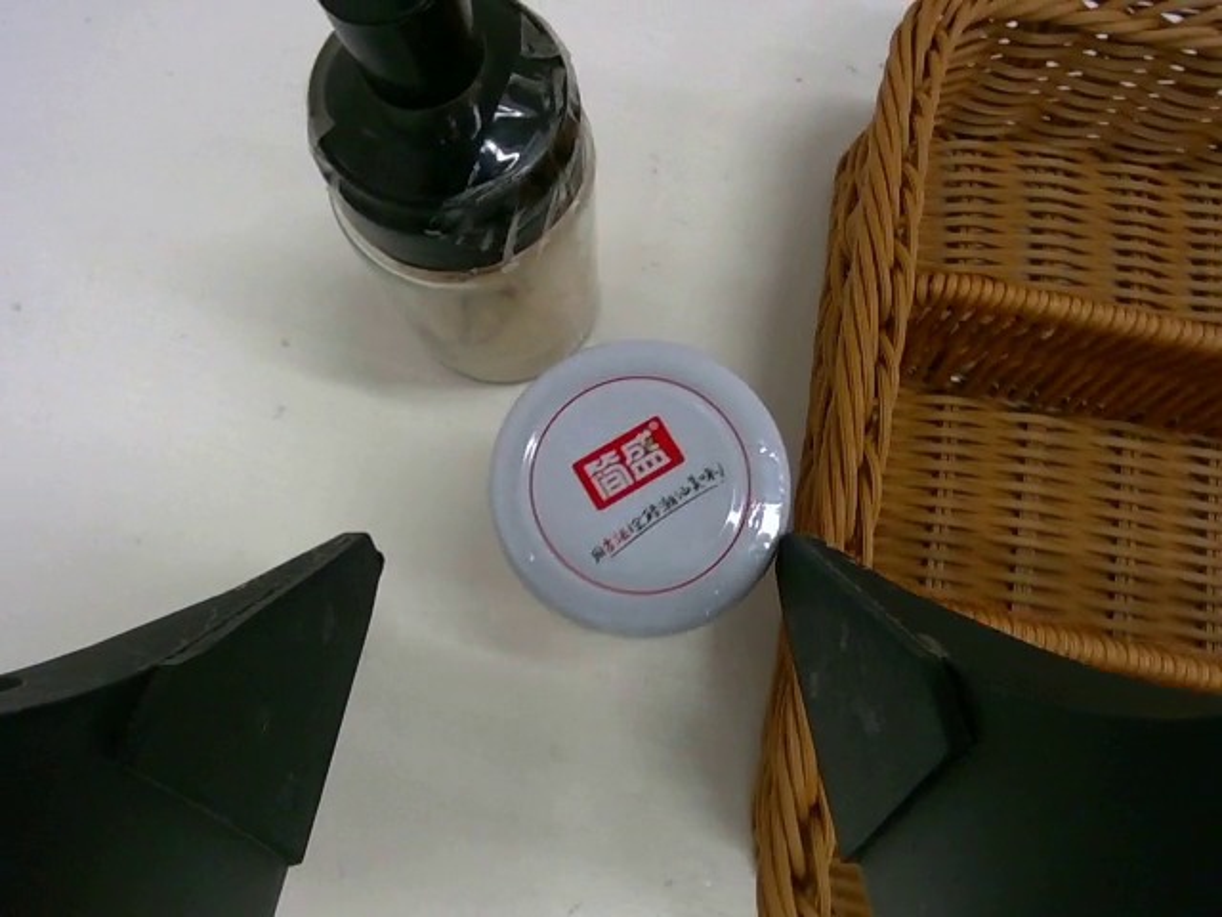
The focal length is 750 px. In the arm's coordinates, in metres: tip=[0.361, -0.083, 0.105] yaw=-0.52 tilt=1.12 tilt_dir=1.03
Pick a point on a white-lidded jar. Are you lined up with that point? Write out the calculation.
White-lidded jar: at (640, 488)
Going straight down, the gripper lands at: (573, 552)
Offset right in the picture ≈ 0.014 m
Offset up in the picture ≈ 0.012 m
Picture right, in the arm's axes = (cos(yaw), sin(yaw)) = (cos(-0.52), sin(-0.52)) = (0.868, -0.497)
Picture up, in the arm's axes = (-sin(yaw), cos(yaw)) = (0.497, 0.868)
Move = offset right · picture right + offset up · picture up = 0.014 · (0.868, -0.497) + 0.012 · (0.497, 0.868) = (0.018, 0.003) m
New position = tip + move = (0.361, -0.083) + (0.018, 0.003) = (0.379, -0.080) m
Length of the move = √(0.018² + 0.003²) = 0.018 m
Lined up (within 0.02 m)? 0.018 < 0.02, so yes
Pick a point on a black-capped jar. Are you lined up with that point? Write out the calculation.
Black-capped jar: at (455, 182)
Going straight down, the gripper lands at: (573, 552)
Offset right in the picture ≈ -0.023 m
Offset up in the picture ≈ 0.073 m
Picture right, in the arm's axes = (cos(yaw), sin(yaw)) = (cos(-0.52), sin(-0.52)) = (0.868, -0.497)
Picture up, in the arm's axes = (-sin(yaw), cos(yaw)) = (0.497, 0.868)
Move = offset right · picture right + offset up · picture up = -0.023 · (0.868, -0.497) + 0.073 · (0.497, 0.868) = (0.016, 0.075) m
New position = tip + move = (0.361, -0.083) + (0.016, 0.075) = (0.377, -0.008) m
Length of the move = √(0.016² + 0.075²) = 0.077 m
Lined up (within 0.02 m)? 0.077 ≥ 0.02, so no
